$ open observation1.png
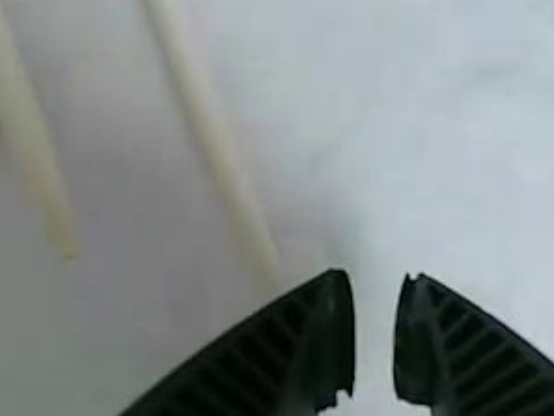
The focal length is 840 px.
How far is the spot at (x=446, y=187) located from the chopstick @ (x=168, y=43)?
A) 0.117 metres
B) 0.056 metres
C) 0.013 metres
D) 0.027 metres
B)
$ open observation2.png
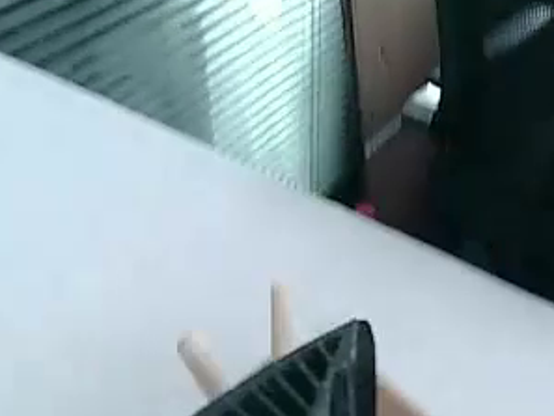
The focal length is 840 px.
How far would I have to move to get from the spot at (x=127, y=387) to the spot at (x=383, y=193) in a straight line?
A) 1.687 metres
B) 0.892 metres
B)
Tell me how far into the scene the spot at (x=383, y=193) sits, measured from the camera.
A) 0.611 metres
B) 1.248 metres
B)
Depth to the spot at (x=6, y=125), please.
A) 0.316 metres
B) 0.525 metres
B)
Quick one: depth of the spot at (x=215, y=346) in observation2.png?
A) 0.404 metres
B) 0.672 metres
A)
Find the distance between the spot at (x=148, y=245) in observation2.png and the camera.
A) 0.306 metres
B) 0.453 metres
B)
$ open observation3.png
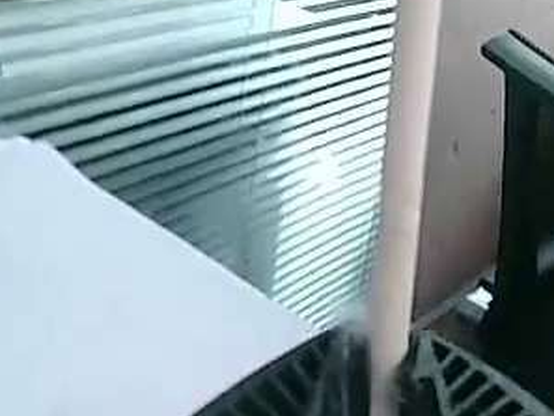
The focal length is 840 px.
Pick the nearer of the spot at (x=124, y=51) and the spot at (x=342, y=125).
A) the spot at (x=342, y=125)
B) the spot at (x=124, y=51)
B)
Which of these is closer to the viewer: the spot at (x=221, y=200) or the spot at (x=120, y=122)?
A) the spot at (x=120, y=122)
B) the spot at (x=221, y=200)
A)
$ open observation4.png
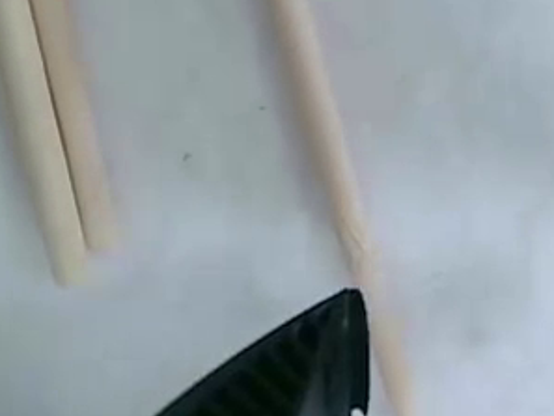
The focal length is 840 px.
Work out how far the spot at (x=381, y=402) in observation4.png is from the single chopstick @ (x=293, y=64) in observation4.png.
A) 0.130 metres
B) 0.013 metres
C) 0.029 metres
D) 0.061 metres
D)
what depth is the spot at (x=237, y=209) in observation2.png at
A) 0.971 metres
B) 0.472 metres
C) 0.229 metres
B)
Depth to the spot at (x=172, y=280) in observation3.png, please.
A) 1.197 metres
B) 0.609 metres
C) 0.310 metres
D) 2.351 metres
B)
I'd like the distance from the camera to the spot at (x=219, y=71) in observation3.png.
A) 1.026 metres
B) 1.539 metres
A)
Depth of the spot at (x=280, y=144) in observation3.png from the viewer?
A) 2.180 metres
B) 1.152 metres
B)
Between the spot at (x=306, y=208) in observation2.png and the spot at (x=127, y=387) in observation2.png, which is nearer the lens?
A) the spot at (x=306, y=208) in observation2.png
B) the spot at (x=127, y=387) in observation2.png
B)
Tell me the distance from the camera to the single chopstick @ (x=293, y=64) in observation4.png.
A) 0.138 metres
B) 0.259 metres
A)
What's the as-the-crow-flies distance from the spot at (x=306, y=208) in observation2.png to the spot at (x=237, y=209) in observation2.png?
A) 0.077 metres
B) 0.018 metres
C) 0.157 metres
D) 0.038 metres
D)
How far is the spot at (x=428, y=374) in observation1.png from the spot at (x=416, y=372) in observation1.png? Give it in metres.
0.004 metres
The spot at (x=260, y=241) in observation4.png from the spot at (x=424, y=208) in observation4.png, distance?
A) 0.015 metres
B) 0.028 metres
B)
